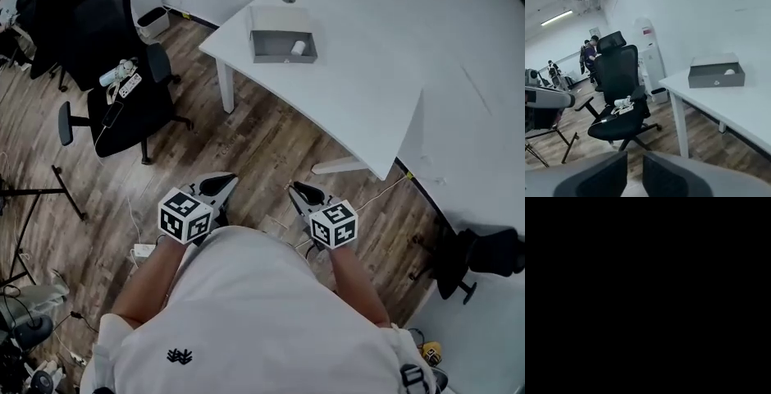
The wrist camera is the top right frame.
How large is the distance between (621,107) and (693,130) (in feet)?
2.606

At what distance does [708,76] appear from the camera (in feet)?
1.519

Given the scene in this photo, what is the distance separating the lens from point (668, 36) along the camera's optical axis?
1323 millimetres

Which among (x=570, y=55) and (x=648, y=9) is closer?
(x=648, y=9)

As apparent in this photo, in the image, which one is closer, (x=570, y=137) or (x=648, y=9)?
(x=648, y=9)

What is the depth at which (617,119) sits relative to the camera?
990mm

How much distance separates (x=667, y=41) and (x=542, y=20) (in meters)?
4.361

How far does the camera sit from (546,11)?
2483 millimetres

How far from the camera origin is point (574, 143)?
146.9cm

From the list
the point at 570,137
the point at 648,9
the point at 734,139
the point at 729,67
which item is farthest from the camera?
the point at 570,137

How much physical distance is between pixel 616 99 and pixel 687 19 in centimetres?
105.8

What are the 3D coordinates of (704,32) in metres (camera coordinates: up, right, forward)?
(0.541, 0.484, 0.872)

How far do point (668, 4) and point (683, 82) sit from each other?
3.361 feet

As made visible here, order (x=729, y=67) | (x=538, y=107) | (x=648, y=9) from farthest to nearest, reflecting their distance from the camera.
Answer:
1. (x=648, y=9)
2. (x=729, y=67)
3. (x=538, y=107)

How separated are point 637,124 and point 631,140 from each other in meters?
0.534

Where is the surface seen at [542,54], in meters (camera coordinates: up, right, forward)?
(1.702, -4.066, 3.389)

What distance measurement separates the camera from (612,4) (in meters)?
2.526

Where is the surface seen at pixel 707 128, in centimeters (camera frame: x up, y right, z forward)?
(-31.5, 62.7, 118.7)

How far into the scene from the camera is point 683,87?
1.802 ft

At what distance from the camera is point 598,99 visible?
8.656 ft

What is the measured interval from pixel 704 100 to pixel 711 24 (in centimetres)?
73.4

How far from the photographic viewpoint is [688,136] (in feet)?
3.840
